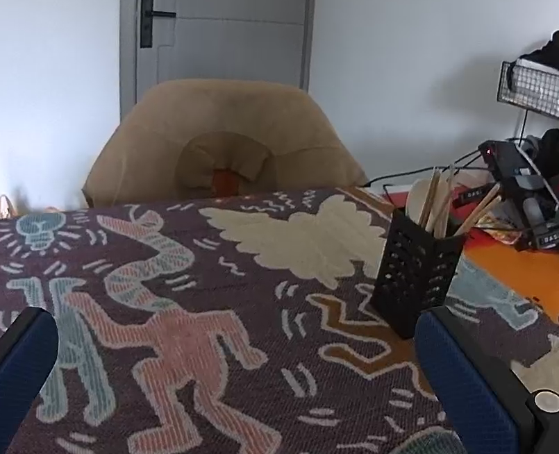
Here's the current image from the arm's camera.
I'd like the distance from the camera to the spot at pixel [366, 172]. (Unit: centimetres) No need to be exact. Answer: 164 cm
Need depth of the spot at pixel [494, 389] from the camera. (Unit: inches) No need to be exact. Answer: 3 in
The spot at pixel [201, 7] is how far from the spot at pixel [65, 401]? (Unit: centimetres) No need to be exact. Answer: 171 cm
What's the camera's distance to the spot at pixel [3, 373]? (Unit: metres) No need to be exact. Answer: 0.08 m
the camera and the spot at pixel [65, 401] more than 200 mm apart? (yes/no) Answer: yes
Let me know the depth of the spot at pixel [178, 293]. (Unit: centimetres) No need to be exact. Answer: 47 cm
